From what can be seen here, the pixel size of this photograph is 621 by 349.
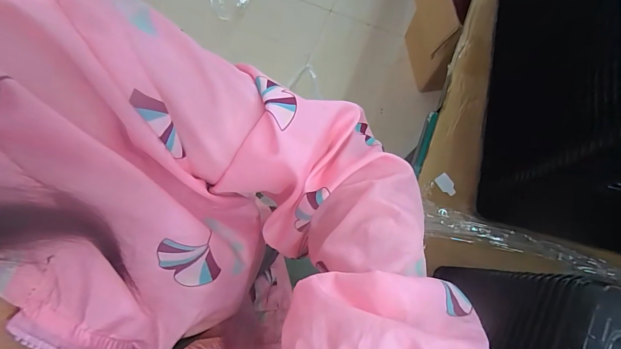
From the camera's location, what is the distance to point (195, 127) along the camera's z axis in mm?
182

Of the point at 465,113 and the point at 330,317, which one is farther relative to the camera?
the point at 465,113

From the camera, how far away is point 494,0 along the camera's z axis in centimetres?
50.0

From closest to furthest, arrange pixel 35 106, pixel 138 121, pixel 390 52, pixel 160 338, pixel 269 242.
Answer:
pixel 35 106
pixel 138 121
pixel 160 338
pixel 269 242
pixel 390 52

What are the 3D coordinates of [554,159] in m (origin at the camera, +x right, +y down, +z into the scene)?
(0.209, -0.013, 0.289)

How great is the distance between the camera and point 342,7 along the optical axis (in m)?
1.477

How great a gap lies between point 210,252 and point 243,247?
0.044 metres

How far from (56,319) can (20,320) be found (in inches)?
0.55

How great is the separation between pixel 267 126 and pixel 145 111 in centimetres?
6.2

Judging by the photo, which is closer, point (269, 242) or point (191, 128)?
point (191, 128)

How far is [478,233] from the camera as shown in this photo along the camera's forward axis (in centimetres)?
38.5

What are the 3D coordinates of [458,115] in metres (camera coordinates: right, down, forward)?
(0.197, -0.079, 0.449)

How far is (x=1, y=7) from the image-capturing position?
0.421 feet

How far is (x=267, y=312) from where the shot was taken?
0.415 meters

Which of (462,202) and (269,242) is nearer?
(269,242)

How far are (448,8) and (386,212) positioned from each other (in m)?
1.165

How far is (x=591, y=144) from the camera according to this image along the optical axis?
259 millimetres

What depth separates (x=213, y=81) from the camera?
7.38 inches

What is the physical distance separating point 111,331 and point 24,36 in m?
0.146

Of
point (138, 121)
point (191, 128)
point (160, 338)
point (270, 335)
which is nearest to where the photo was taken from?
point (138, 121)

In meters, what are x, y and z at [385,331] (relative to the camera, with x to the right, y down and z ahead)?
(0.029, 0.061, 0.131)

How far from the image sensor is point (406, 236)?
184 millimetres

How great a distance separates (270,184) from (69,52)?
0.408 feet
